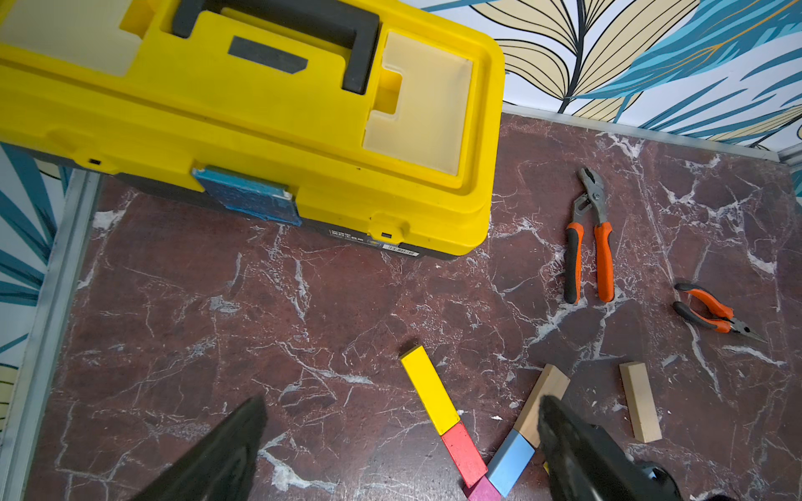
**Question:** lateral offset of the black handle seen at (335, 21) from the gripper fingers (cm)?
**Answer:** Left: 4.7cm

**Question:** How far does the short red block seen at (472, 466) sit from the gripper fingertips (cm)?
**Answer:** 29.7cm

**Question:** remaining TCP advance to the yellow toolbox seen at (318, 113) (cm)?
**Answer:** 14.2cm

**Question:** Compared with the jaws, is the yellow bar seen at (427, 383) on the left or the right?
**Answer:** Right

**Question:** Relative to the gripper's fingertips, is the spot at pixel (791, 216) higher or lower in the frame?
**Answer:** Higher

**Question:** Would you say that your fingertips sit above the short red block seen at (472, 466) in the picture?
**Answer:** Yes

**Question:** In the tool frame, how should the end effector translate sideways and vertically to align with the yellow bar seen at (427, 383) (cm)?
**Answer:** Right: 3.1cm; down: 18.8cm

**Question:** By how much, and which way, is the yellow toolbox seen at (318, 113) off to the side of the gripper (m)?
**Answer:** Left: 0.054m

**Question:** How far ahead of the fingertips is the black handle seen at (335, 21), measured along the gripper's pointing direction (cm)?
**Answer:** 18.8cm

